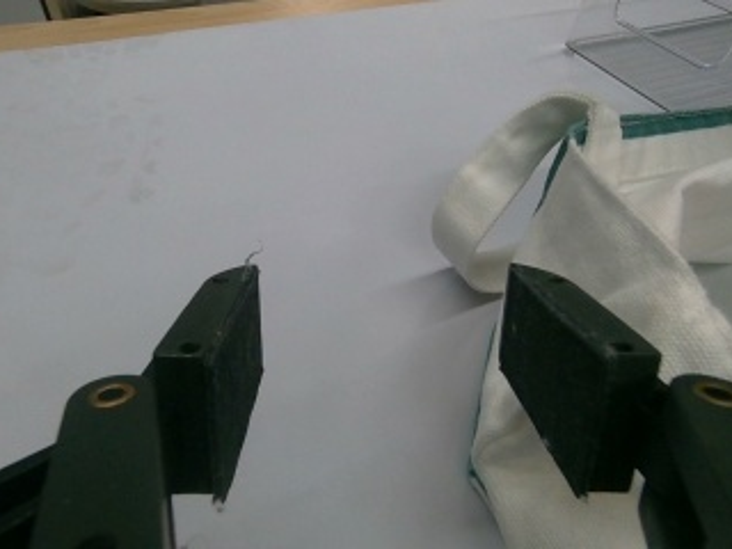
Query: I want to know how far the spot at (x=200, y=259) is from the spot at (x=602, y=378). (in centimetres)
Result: Roughly 18.1 centimetres.
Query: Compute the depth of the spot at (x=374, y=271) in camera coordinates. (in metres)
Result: About 0.224 metres.
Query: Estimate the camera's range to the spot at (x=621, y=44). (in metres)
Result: Approximately 0.390 metres.
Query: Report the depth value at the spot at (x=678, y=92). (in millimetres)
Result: I'd say 355 millimetres.
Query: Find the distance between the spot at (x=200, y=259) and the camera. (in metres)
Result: The spot at (x=200, y=259) sits about 0.217 metres away.
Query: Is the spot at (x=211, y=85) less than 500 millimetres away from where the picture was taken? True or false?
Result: True
